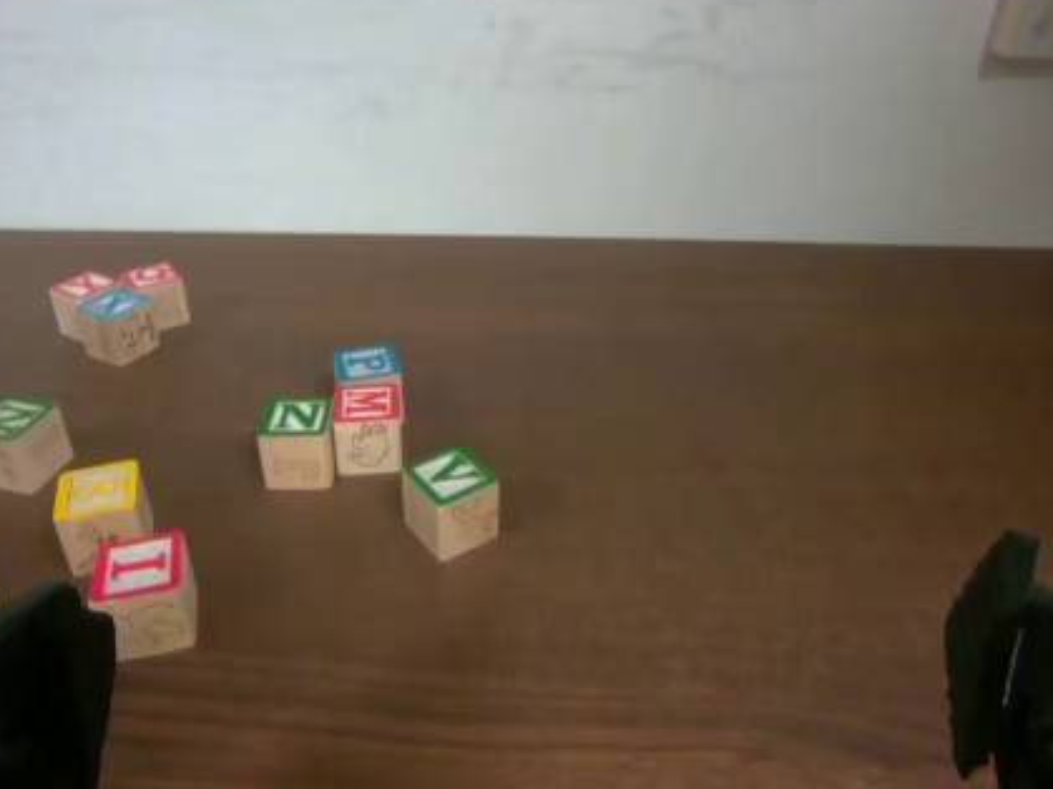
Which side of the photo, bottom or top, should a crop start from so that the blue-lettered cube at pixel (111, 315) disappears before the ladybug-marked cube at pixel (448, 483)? Top.
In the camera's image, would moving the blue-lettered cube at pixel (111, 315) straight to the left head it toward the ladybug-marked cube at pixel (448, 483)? No.
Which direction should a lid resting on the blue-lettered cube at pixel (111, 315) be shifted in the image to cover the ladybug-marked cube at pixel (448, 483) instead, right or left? Right.
